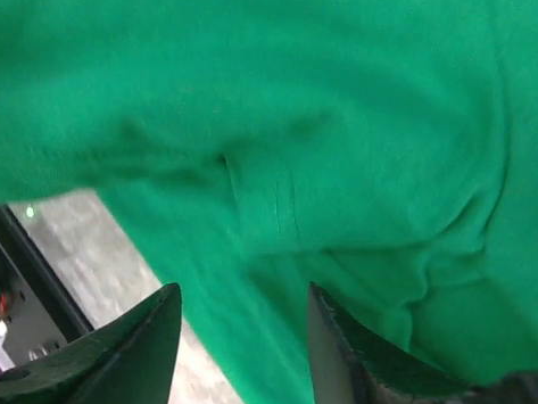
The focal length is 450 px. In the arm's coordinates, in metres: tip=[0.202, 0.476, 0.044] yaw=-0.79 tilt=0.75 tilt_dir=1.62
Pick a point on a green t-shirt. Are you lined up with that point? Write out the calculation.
Green t-shirt: at (389, 137)
Where the gripper would land, going straight down: (270, 276)
Error right in the image ≈ 0.040 m
Error up in the image ≈ 0.055 m
Image right, in the arm's axes = (cos(yaw), sin(yaw)) = (cos(-0.79), sin(-0.79)) = (0.704, -0.710)
Image up, in the arm's axes = (-sin(yaw), cos(yaw)) = (0.710, 0.704)
Move = error right · image right + error up · image up = 0.040 · (0.704, -0.710) + 0.055 · (0.710, 0.704) = (0.067, 0.010) m
Goal = tip + move = (0.202, 0.476) + (0.067, 0.010) = (0.269, 0.486) m
Distance to move = √(0.067² + 0.010²) = 0.068 m
Lined up (within 0.02 m)? 0.068 ≥ 0.02, so no
